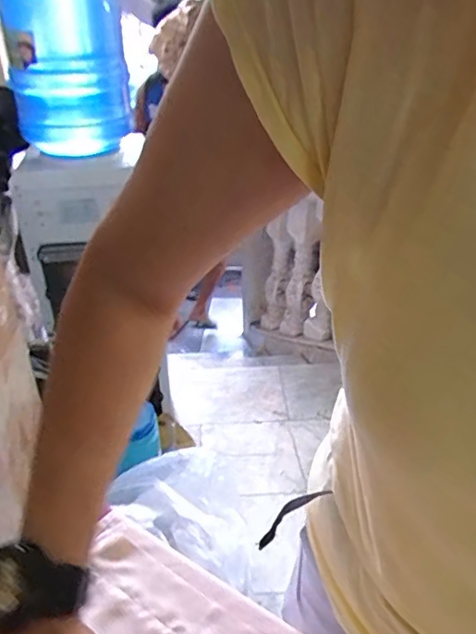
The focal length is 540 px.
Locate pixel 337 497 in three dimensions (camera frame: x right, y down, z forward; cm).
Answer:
(7.7, 13.9, 41.3)

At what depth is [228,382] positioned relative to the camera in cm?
200.9

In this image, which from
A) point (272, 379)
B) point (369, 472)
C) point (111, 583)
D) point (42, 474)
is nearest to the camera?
point (369, 472)

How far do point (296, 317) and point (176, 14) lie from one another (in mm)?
1300

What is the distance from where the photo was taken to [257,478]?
1599 millimetres

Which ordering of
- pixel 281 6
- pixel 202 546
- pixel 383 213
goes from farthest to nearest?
pixel 202 546 > pixel 383 213 > pixel 281 6

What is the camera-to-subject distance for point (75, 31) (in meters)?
1.037

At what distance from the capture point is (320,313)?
2307mm

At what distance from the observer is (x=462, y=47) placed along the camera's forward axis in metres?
0.181

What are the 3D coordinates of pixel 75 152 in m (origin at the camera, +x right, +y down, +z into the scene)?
(-0.361, -0.365, 1.202)

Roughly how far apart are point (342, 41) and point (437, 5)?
3.4 centimetres

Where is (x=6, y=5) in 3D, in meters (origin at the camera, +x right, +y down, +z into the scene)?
(-0.461, -0.621, 1.080)

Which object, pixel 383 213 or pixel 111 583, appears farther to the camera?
pixel 111 583

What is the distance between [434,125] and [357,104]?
0.031 m

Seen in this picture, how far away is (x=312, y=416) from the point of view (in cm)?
182.7

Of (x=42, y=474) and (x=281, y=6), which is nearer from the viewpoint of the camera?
(x=281, y=6)

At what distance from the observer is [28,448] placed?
3.075 feet

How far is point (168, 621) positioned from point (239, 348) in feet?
7.289

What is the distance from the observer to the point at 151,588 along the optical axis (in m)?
0.503

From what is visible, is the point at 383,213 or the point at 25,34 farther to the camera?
the point at 25,34

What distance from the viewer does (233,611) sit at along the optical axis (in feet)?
1.615

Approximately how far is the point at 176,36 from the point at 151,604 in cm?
194.6

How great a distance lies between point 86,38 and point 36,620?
100.8 cm
